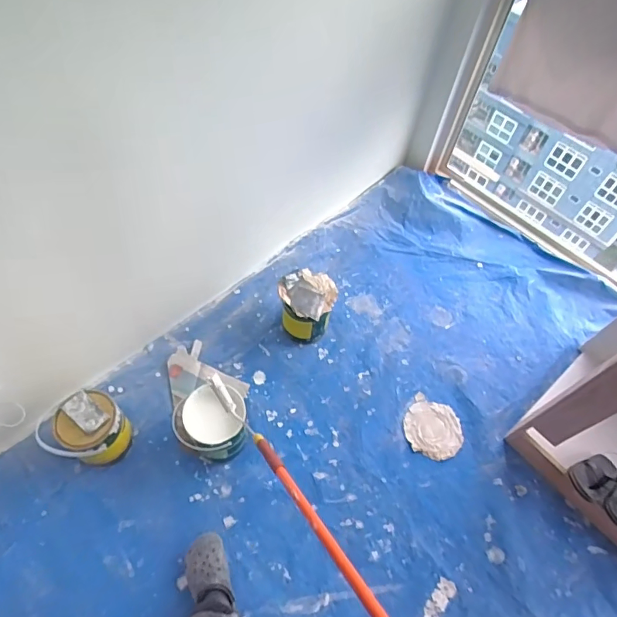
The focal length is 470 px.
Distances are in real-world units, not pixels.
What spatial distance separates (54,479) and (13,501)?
111 mm

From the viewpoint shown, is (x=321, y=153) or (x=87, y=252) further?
(x=321, y=153)

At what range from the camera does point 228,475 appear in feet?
4.483

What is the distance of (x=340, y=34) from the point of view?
168.6 centimetres

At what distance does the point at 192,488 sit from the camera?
133.8 centimetres

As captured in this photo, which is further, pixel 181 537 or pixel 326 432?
pixel 326 432

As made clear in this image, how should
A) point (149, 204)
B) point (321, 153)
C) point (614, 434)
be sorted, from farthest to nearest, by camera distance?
1. point (321, 153)
2. point (149, 204)
3. point (614, 434)

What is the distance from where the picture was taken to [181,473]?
1.354 metres

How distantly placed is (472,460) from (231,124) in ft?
4.674

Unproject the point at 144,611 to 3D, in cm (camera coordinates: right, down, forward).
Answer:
(-41.3, 76.2, 118.0)

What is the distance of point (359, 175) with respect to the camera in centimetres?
194.7

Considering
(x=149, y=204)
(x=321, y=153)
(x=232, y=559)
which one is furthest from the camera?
(x=321, y=153)

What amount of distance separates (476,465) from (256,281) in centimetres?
95.6

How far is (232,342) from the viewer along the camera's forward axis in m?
1.605

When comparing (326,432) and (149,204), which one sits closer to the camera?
(326,432)

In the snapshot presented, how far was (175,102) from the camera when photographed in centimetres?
165.7

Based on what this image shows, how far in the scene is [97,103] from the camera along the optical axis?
1.521m

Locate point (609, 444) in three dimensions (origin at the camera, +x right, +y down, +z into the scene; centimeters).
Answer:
(91.7, 41.2, 143.2)

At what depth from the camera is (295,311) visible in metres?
1.426

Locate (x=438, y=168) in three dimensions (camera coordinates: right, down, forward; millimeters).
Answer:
(565, -608, 2037)

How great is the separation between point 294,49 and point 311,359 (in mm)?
1139

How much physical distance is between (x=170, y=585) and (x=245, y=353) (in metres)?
0.690

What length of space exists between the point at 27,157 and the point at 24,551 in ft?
3.770
